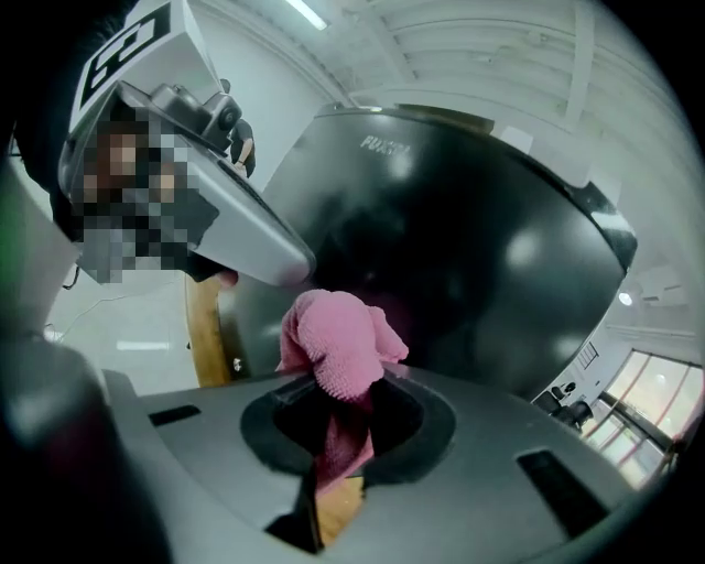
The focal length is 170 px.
[request] What's the camera's distance to point (285,259)?
[reply] 8.4 cm
[request] Compute the depth of point (213,237) in camera coordinates.
[reply] 6.3 cm
[request] Does point (278,270) sit beyond the 3 cm mark from the camera?
[reply] Yes
[request] What's the z-distance of point (278,133) from the camera?
[reply] 215.9 cm
